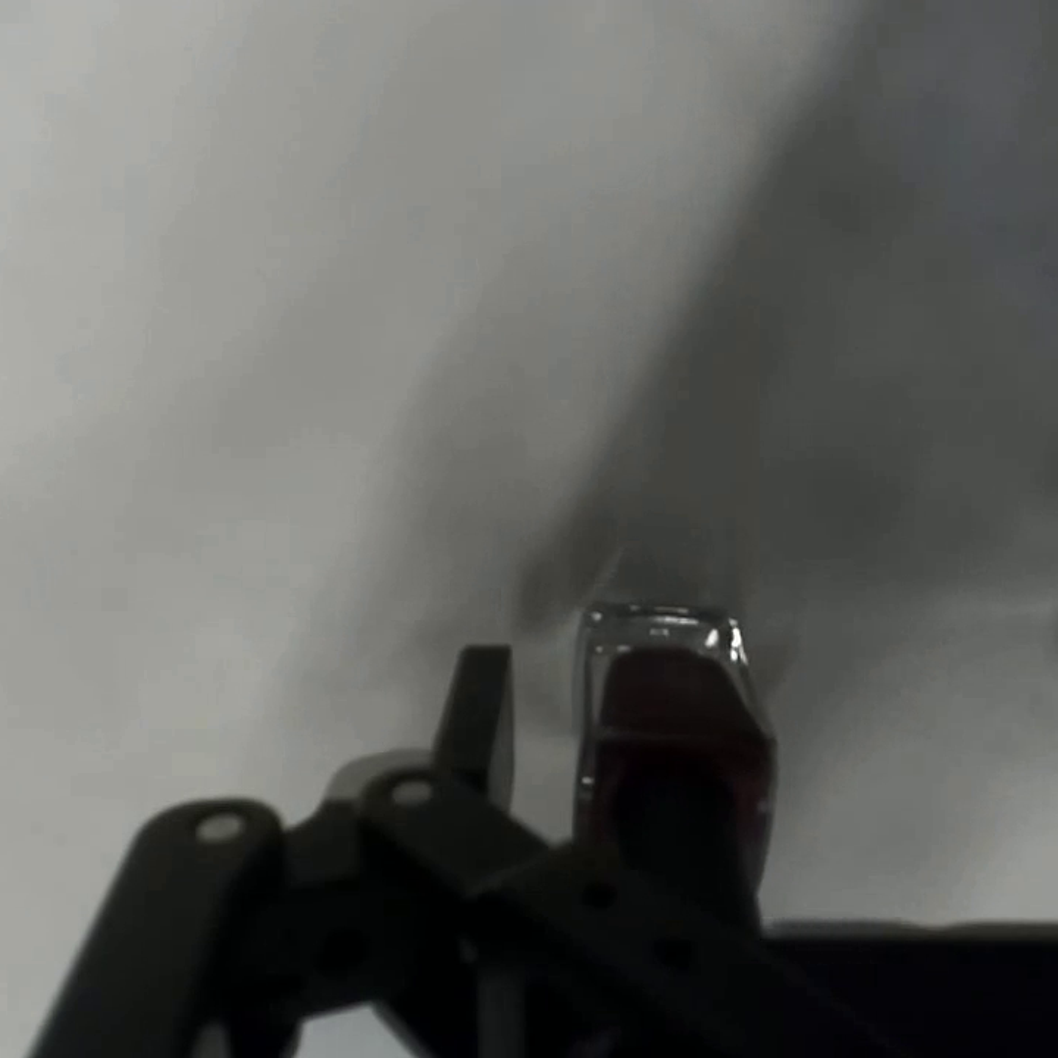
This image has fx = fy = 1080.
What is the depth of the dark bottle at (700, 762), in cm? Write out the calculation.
True size ≈ 2.6 cm
Opposite edges: (577, 761), (774, 764)
Size in the image = √((774 - 577)² + (764 - 761)²) = 197 px
Depth = focal length × true size / size in the image = 1080 × 2.6 / 197 = 14.3 cm
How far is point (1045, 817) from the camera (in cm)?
19.7
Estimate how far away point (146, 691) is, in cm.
18.6
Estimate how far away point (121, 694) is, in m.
0.186
